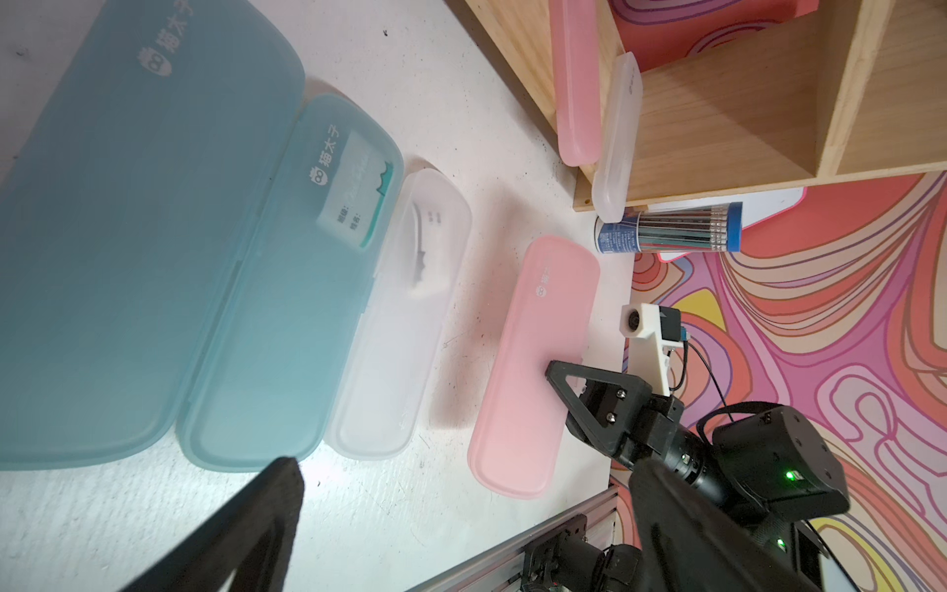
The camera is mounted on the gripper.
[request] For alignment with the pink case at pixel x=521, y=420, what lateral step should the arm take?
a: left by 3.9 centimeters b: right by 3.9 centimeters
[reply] b
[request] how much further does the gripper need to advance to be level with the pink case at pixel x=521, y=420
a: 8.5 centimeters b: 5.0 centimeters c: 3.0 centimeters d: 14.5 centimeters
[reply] d
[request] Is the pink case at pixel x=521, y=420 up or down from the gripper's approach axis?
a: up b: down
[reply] b
